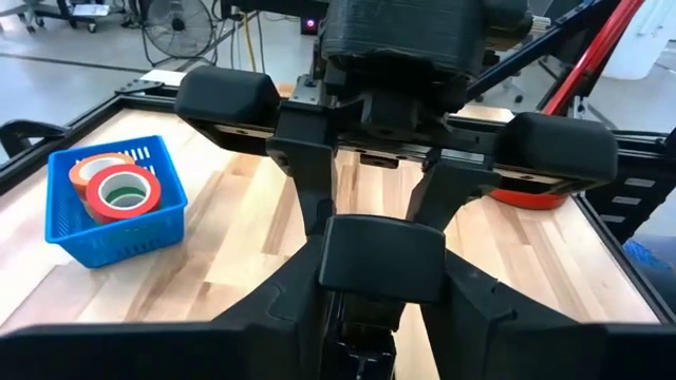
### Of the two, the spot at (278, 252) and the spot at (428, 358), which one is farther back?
the spot at (278, 252)

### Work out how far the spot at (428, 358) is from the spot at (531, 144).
approx. 24.2 centimeters

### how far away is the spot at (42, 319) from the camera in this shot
approx. 30.8 centimeters

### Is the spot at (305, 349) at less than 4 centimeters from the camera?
no

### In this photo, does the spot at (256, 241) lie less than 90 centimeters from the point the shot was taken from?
yes

